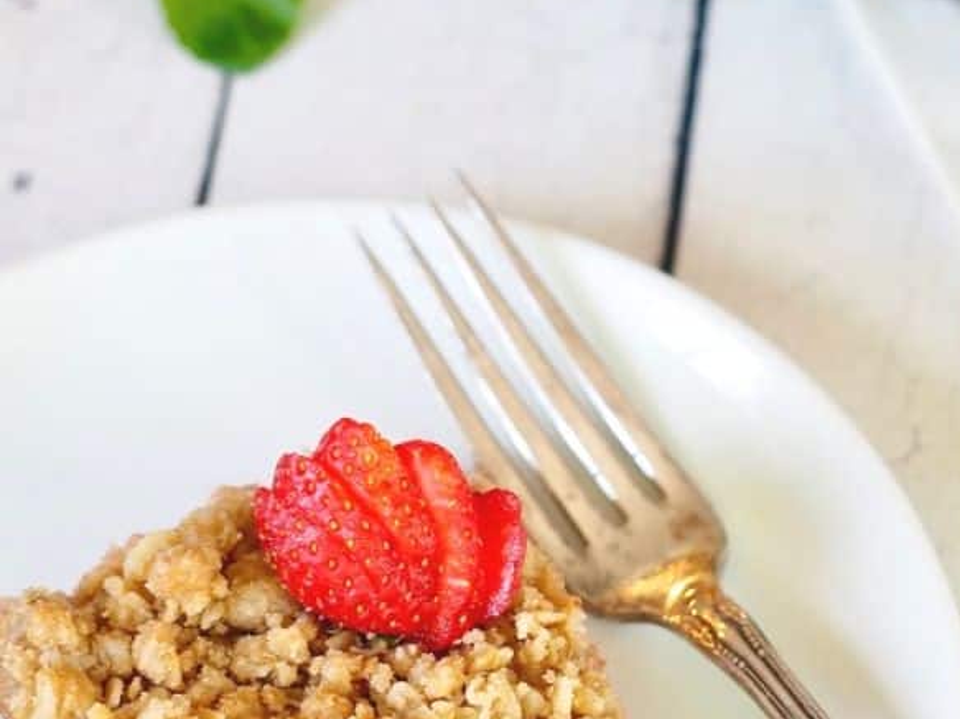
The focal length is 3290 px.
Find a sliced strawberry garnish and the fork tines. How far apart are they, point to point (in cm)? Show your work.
Sliced strawberry garnish: pixel (391, 538), depth ~ 39.8 cm
Fork tines: pixel (535, 387), depth ~ 44.5 cm
Gap in the image plane ~ 2.4 cm
Depth gap = 44.5 - 39.8 = 4.7 cm
Total distance = sqrt(gap in the image plane**2 + depth gap**2) = sqrt(2.4**2 + 4.7**2) = 5.3 cm
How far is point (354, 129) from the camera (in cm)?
49.6
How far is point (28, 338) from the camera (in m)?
0.45
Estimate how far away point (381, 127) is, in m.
0.50
